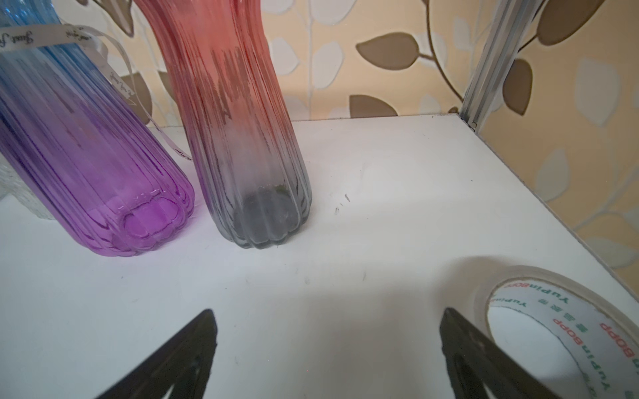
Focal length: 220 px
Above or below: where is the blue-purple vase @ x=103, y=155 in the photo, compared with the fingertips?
above
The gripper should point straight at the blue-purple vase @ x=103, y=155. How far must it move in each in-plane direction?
left: 17.3 centimetres; up: 3.6 centimetres
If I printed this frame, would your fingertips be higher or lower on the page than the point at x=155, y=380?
higher
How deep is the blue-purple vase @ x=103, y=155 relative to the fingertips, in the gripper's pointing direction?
10.5 centimetres
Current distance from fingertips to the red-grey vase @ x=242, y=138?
12.9 centimetres
